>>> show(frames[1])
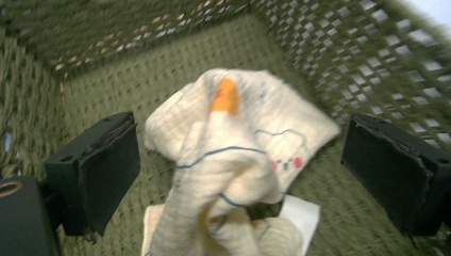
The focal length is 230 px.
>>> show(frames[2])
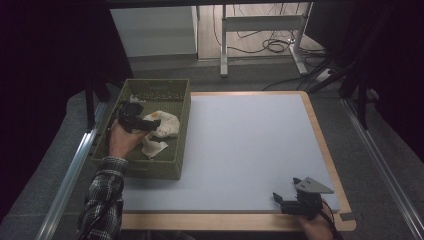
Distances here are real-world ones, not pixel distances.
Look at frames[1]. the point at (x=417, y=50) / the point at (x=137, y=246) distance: 229 mm
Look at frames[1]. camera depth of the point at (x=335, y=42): 176 mm
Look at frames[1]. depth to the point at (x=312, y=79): 223 mm
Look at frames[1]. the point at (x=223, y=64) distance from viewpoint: 256 mm
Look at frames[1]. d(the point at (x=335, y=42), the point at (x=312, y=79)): 51 mm
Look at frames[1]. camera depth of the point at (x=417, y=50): 122 mm
